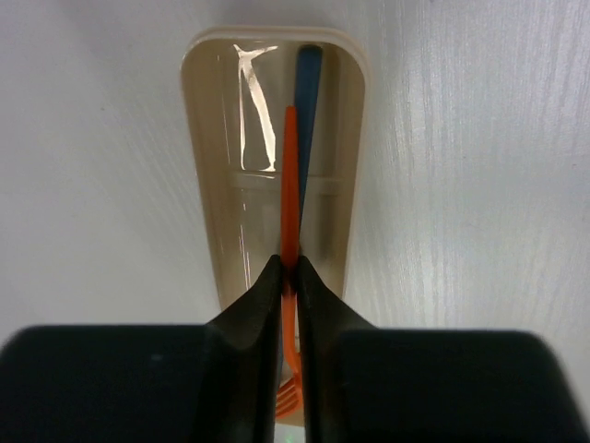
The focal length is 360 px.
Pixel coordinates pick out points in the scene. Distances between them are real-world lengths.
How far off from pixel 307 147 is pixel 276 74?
0.077ft

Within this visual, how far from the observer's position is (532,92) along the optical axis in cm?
10.1

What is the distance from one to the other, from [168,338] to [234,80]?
9.3cm

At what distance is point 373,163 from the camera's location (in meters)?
0.122

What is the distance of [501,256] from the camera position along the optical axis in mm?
138

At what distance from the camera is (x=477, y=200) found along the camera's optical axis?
12.5 centimetres

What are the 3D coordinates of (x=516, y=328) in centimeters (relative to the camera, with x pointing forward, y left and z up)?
(16.0, -9.9, -4.7)

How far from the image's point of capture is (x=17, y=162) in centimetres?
14.3

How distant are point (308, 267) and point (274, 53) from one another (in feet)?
0.246

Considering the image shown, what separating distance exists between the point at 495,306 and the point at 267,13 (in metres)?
0.143

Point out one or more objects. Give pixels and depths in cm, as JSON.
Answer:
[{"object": "long beige case", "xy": [209, 185], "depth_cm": 13.6}, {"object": "blue stick", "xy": [309, 111], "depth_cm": 10.7}, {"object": "thin orange stick", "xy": [290, 176], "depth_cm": 11.6}]

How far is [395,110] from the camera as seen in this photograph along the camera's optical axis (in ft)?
0.360

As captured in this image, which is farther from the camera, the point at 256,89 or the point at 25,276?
the point at 25,276

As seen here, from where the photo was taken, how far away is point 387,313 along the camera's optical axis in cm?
16.6

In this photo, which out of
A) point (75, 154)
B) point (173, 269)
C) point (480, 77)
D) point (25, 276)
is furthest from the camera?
point (25, 276)

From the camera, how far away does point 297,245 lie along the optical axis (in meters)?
0.132

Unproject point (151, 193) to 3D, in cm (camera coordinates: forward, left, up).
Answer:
(14.3, 5.7, 1.2)

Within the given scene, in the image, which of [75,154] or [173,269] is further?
[173,269]
